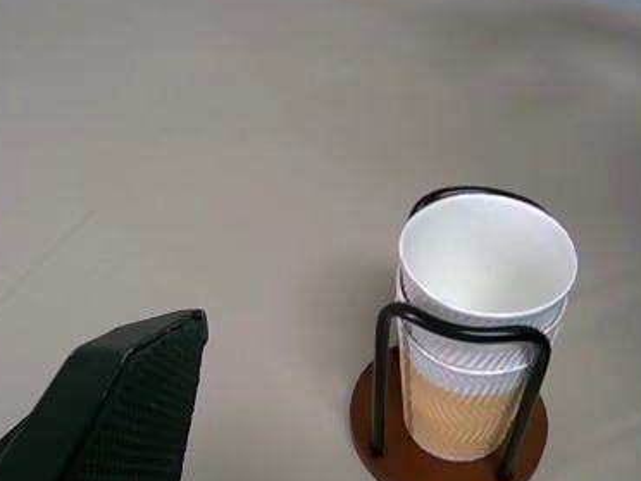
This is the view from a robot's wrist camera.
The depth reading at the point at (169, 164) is 535 mm.
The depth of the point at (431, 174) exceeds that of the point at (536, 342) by 258 mm.
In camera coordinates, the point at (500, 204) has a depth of 295 mm.
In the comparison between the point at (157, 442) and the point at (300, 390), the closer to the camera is the point at (157, 442).
